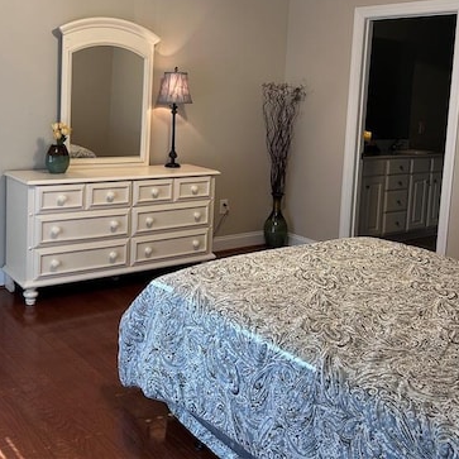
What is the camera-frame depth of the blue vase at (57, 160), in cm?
374.6
